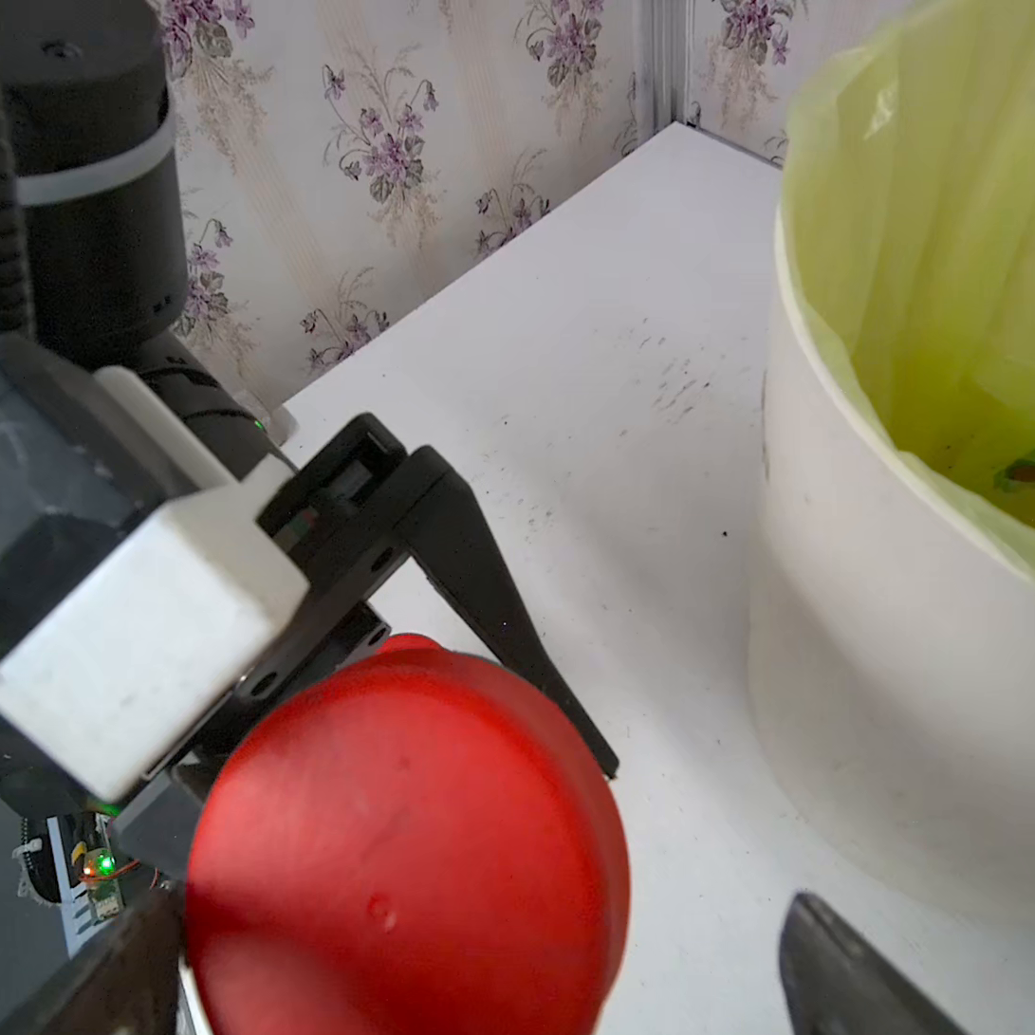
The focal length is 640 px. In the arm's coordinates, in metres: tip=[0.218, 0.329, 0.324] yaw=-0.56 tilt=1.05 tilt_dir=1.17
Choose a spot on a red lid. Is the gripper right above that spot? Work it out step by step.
Red lid: at (407, 918)
Where the gripper would land: (478, 930)
Offset right in the picture ≈ -0.006 m
Offset up in the picture ≈ 0.001 m
Picture right, in the arm's axes = (cos(yaw), sin(yaw)) = (cos(-0.56), sin(-0.56)) = (0.847, -0.531)
Picture up, in the arm's axes = (-sin(yaw), cos(yaw)) = (0.531, 0.847)
Move = offset right × picture right + offset up × picture up = -0.006 × (0.847, -0.531) + 0.001 × (0.531, 0.847) = (-0.005, 0.004) m
New position = tip + move = (0.218, 0.329) + (-0.005, 0.004) = (0.213, 0.333) m
Length of the move = √((-0.005)² + 0.004²) = 0.006 m
Lined up (within 0.02 m)? 0.006 < 0.02, so yes
